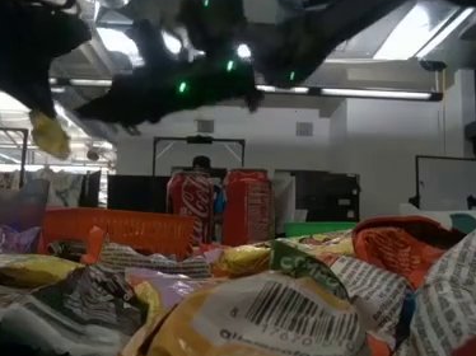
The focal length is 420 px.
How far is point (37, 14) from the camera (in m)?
0.504
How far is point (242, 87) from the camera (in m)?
0.480
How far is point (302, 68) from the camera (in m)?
0.475
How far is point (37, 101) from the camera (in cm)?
51.0
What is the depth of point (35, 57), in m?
0.480
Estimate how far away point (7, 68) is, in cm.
49.5
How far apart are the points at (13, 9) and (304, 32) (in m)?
0.325
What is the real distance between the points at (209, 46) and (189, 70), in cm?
4.5
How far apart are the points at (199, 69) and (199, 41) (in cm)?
4.8
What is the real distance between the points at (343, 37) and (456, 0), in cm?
13.7
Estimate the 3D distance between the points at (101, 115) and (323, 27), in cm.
27.3
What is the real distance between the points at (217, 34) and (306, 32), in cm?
10.5
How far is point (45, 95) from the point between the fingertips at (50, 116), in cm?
3.1
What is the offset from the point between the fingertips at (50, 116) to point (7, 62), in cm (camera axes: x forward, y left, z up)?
-4.8, 3.0, 5.4
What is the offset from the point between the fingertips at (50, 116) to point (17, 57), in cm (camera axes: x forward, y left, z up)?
-5.6, 1.4, 5.7
